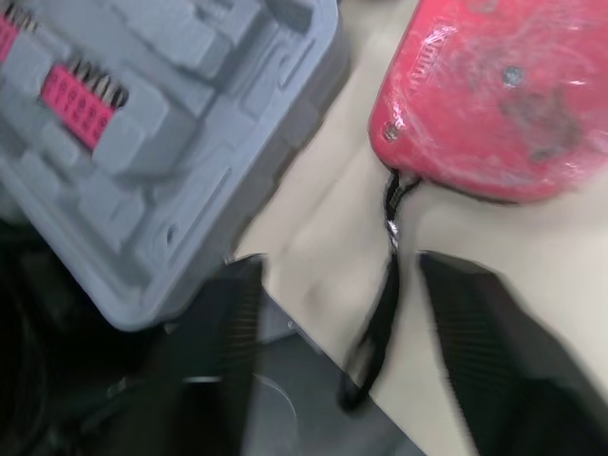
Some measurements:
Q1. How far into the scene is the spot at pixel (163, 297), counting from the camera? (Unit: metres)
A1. 0.110 metres

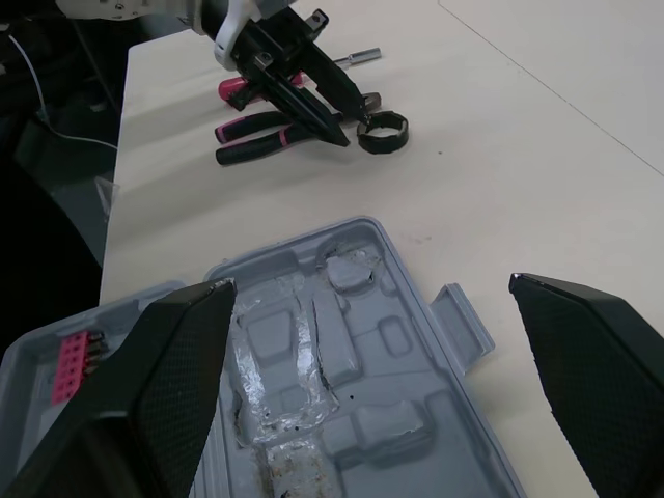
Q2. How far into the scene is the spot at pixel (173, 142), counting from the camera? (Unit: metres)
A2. 0.406 metres

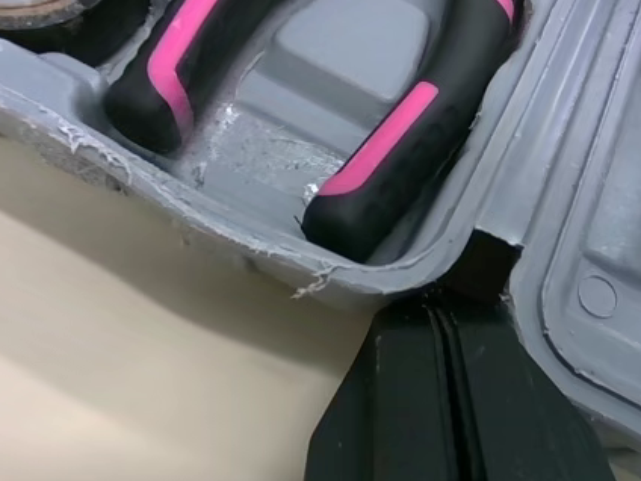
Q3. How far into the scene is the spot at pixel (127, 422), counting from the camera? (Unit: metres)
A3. 0.091 metres

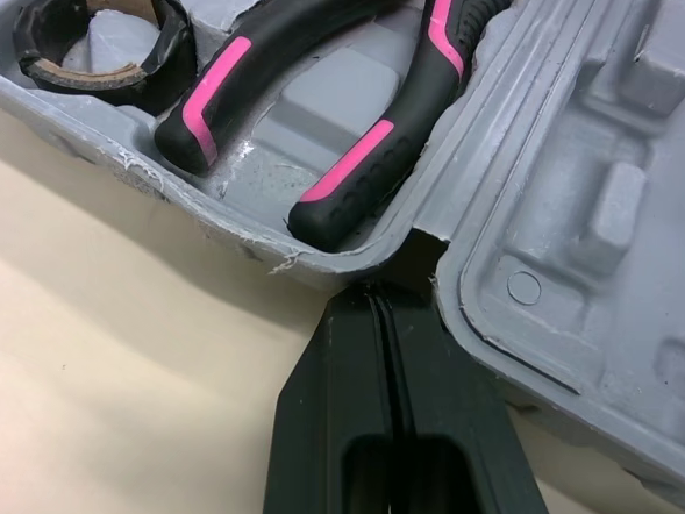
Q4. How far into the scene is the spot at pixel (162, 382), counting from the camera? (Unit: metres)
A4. 0.092 metres

